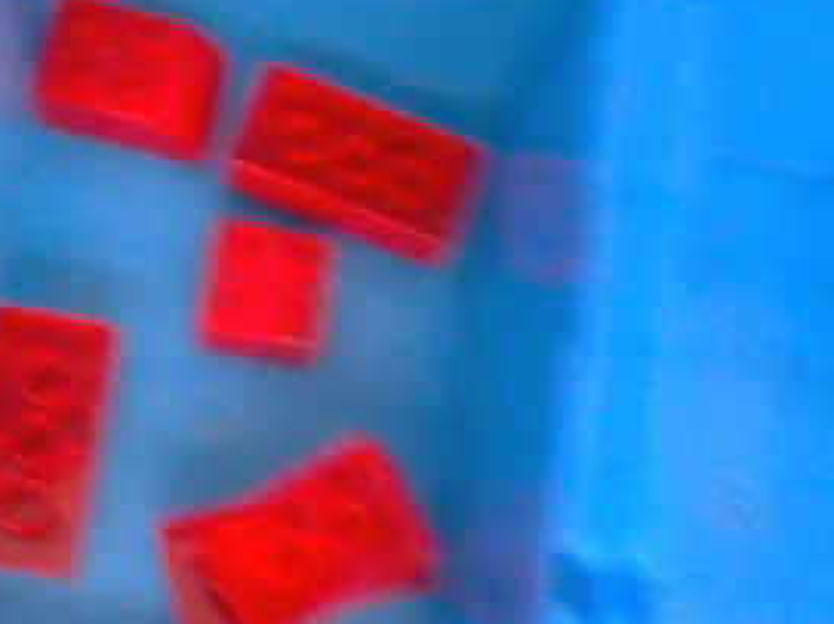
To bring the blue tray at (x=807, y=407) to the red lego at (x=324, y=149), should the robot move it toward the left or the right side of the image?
Left.
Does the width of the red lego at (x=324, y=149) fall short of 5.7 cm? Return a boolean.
True
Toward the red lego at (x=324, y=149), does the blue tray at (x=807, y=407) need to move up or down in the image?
Up.
